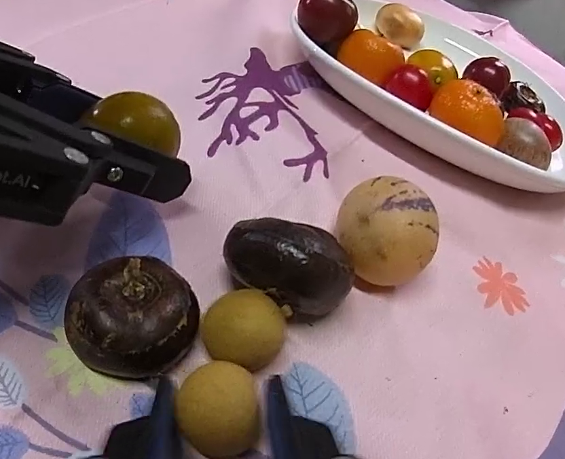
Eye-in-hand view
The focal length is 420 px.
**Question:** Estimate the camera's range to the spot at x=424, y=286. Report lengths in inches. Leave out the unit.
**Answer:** 6.6

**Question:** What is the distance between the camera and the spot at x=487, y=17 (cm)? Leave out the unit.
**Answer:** 52.3

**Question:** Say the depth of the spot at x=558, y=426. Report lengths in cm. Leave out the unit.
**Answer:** 13.2

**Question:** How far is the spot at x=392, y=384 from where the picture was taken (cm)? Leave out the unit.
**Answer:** 13.7

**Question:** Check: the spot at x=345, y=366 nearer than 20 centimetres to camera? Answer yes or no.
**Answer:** yes

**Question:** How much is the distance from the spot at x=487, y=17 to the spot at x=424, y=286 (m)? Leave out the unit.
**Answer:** 0.563

